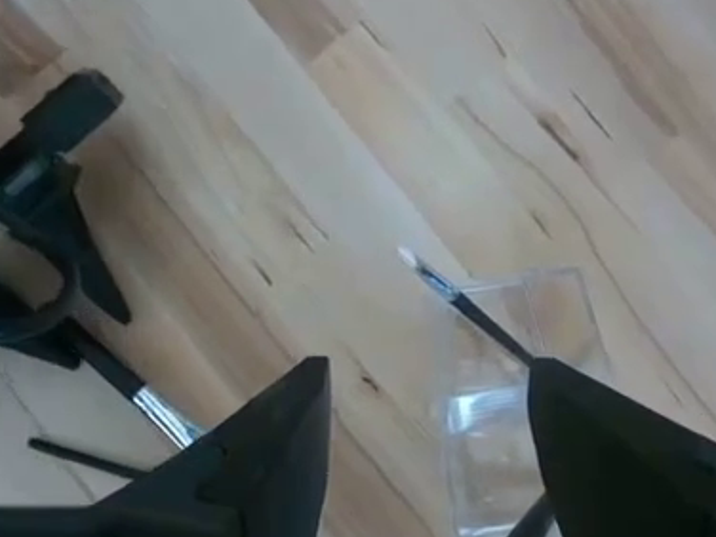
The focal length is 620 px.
1. Is the silver ferrule at (160, 412) at a distance of less than 4.4 inches from the tips of the gripper fingers? (Y/N)
N.
